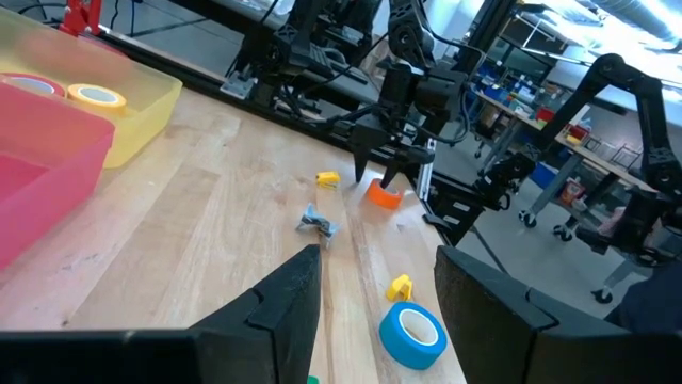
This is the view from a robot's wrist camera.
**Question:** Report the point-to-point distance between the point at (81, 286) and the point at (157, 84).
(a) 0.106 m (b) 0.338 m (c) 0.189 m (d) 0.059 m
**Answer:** b

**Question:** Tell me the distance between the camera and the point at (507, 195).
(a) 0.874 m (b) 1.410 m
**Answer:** a

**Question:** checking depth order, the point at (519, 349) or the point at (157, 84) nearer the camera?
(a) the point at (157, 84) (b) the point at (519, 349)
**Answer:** b

